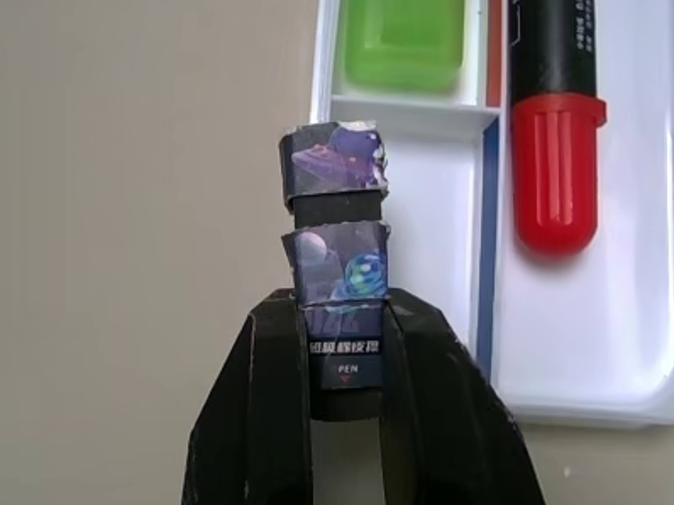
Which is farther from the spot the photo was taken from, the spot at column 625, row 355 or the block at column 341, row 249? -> the spot at column 625, row 355
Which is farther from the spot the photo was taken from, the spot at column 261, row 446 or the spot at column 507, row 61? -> the spot at column 507, row 61
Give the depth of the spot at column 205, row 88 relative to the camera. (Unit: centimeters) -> about 15.2 cm
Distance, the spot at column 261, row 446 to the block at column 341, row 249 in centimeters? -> about 4.1 cm
